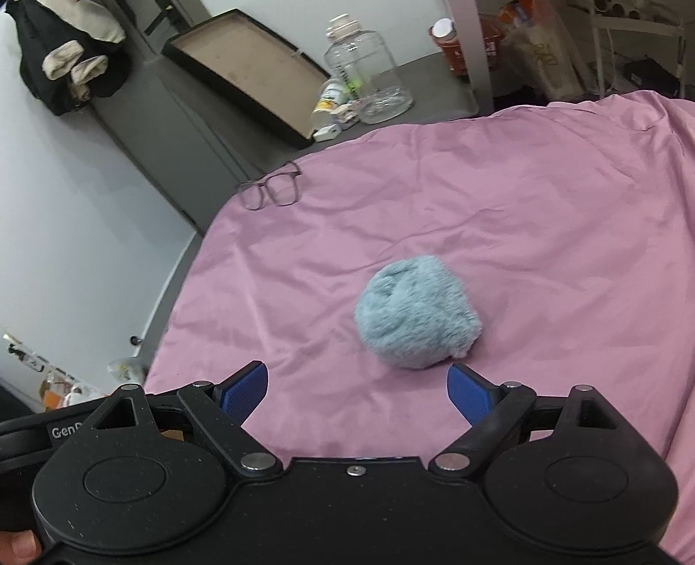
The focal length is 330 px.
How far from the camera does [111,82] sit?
79.0cm

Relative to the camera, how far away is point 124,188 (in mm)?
1205

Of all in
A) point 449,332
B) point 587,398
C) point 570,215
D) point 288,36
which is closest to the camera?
point 587,398

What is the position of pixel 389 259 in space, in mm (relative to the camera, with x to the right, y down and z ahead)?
(41, -22, 321)

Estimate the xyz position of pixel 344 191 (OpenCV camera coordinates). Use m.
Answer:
(-0.005, -0.119, 0.424)

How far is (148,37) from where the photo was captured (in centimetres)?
73.5

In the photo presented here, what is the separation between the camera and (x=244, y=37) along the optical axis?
671 mm

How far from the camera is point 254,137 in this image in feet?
2.107

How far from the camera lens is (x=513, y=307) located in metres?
0.232

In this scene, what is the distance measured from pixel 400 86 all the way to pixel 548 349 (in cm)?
54.3

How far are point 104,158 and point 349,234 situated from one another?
4.563 ft

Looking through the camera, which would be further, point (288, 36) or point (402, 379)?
point (288, 36)

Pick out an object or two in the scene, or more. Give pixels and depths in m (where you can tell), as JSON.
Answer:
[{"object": "fluffy pale-blue plush ball", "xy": [418, 318], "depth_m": 0.204}, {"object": "pink bedsheet", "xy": [524, 225], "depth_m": 0.268}, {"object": "clear big jar", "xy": [369, 69]}]

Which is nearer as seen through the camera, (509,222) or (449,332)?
(449,332)

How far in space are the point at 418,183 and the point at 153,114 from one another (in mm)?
1206

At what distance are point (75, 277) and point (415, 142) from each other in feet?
4.315

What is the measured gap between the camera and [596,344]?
0.179 metres

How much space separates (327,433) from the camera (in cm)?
25.0
